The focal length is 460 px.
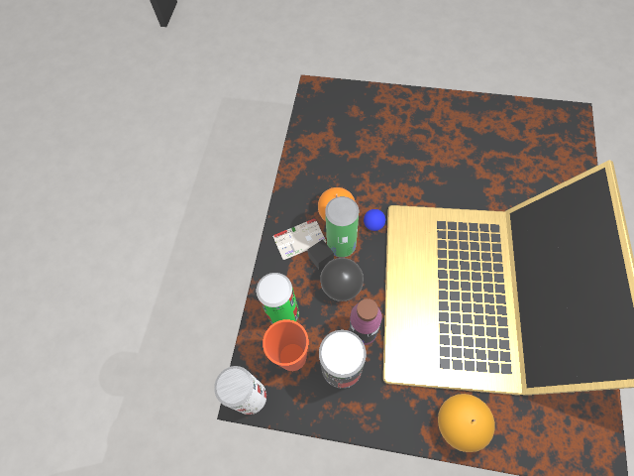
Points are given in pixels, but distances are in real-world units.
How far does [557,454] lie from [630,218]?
146.9cm

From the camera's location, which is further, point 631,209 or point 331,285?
point 631,209

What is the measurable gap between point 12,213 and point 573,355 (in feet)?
6.88

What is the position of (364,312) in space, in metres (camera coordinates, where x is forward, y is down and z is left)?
(0.654, 0.106, -0.067)

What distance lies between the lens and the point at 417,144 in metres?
0.93

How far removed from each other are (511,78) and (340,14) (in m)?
0.91

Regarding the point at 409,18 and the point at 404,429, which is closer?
the point at 404,429

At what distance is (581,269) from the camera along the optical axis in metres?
0.68

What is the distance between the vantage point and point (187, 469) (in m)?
1.49

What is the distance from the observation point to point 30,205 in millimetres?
1946

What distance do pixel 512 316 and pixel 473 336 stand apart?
0.250ft

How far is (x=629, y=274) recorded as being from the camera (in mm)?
613

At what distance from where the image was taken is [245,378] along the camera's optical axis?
0.62 meters

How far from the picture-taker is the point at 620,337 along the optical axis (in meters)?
0.60

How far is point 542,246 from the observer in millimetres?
750

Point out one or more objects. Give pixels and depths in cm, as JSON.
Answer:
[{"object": "can", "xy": [277, 297], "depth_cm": 66.6}, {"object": "card", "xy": [298, 238], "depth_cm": 85.3}, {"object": "cup", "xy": [286, 344], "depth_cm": 76.2}]

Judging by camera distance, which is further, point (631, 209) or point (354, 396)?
point (631, 209)

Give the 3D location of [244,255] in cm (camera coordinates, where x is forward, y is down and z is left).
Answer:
(180.7, 6.8, 28.5)
